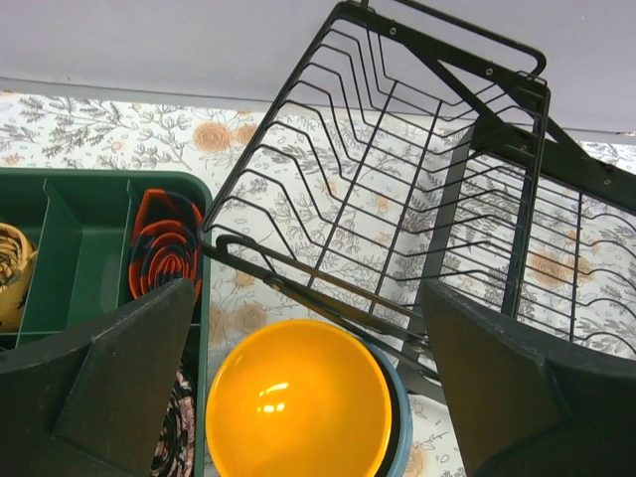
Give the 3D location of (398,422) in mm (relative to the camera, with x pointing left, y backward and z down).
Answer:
(-52, -228, 106)

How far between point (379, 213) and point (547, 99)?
0.589 feet

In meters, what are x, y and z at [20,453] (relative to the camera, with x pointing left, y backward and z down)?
(0.049, -0.065, 0.036)

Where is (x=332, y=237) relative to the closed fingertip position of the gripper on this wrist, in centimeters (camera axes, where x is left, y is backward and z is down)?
(-2.3, -23.9, -2.3)

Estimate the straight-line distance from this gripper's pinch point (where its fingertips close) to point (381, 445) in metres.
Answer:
0.130

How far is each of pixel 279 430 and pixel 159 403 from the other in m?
0.154

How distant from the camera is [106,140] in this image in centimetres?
39.8

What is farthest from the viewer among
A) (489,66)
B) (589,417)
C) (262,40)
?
(262,40)

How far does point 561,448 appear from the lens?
68mm

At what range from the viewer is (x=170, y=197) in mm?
302

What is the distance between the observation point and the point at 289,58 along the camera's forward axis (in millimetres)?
403

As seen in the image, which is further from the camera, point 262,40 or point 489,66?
point 262,40

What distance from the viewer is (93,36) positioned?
14.65 inches

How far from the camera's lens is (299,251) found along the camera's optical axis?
0.380 metres

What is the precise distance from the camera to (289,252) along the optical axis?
0.379 metres

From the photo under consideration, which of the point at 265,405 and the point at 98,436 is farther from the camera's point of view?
the point at 265,405

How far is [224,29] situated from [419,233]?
11.00 inches

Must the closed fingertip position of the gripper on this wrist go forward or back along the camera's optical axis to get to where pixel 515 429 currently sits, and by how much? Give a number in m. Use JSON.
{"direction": "back", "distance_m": 0.067}

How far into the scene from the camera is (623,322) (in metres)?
0.403

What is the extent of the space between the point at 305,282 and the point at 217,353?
101 millimetres

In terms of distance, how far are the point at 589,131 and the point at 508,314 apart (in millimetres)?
407

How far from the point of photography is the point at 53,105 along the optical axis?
40.5 centimetres

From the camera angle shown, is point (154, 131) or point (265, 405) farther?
point (154, 131)

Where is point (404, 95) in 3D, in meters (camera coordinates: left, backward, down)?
(-0.110, -0.452, -0.170)

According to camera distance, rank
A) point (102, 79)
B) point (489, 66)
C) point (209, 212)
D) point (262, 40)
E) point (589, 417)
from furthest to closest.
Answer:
point (102, 79) → point (262, 40) → point (489, 66) → point (209, 212) → point (589, 417)

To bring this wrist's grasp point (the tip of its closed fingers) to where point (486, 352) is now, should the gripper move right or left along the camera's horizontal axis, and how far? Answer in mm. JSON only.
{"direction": "right", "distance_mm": 45}
